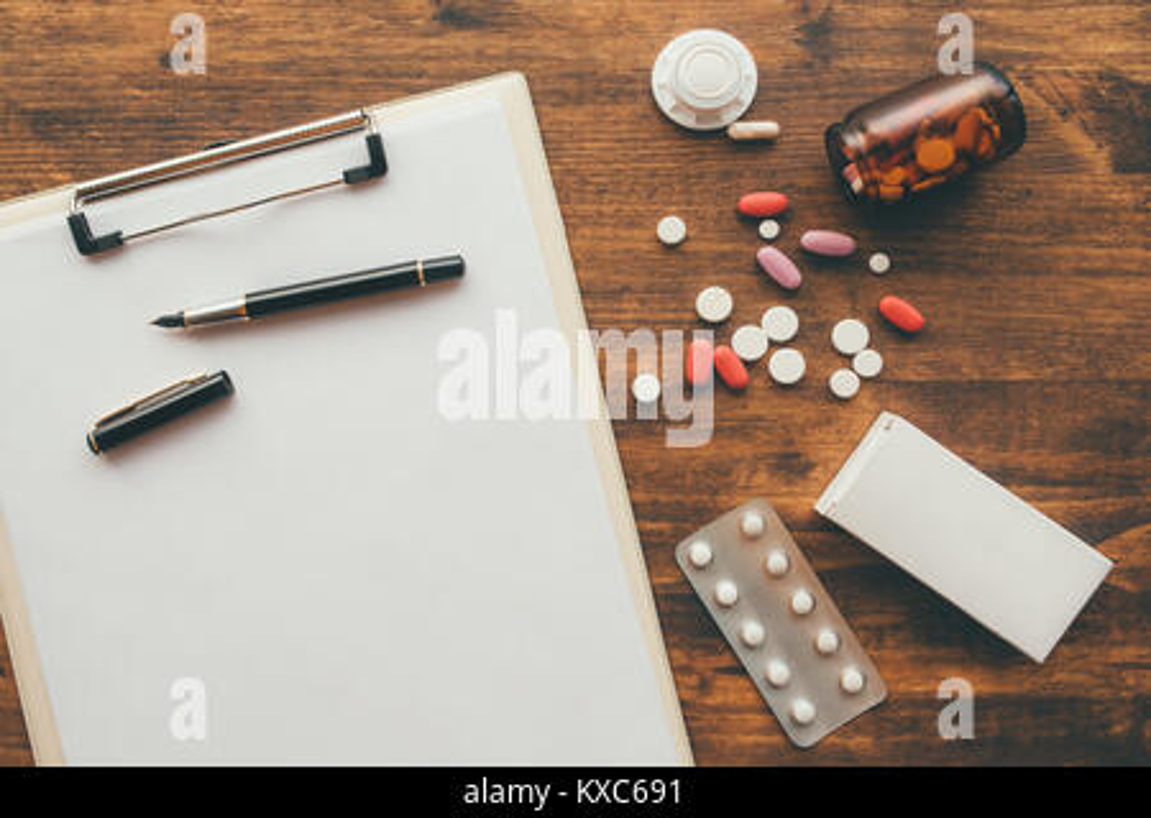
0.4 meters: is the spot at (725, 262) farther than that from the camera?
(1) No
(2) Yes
(2)
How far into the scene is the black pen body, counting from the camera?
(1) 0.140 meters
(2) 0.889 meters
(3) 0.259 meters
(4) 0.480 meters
(4)
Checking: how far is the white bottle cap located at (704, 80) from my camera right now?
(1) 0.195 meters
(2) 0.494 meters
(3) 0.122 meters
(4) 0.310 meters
(2)
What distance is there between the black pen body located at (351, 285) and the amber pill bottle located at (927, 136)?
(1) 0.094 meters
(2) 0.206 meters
(2)
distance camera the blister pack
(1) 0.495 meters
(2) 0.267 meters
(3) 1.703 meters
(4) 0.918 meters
(1)
